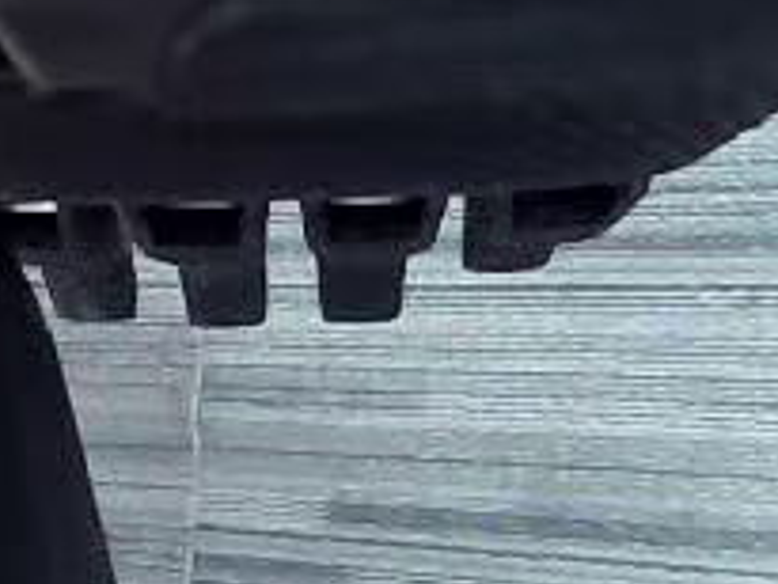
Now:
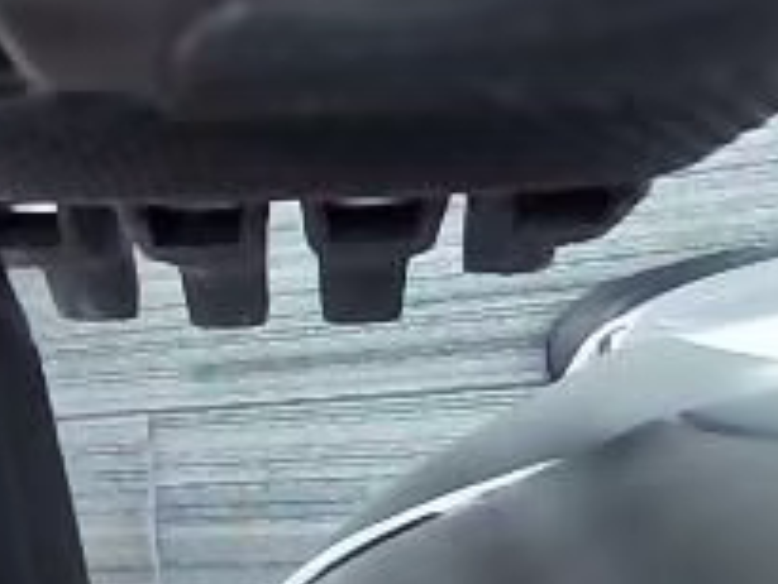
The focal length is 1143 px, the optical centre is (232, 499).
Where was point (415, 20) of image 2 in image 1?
on the gripper
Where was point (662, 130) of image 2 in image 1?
on the gripper
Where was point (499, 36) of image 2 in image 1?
on the gripper
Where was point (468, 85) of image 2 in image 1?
on the gripper
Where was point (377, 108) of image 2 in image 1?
on the gripper
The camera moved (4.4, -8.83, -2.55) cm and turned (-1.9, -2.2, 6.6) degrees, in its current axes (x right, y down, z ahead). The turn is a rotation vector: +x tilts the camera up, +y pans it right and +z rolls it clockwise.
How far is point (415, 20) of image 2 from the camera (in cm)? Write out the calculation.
Same point in image 1: it moves with the camera, so can't triangulate
Estimated depth ≈ 5.7 cm
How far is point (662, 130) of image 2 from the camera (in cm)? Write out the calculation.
Same point in image 1: it moves with the camera, so can't triangulate
Estimated depth ≈ 7.1 cm
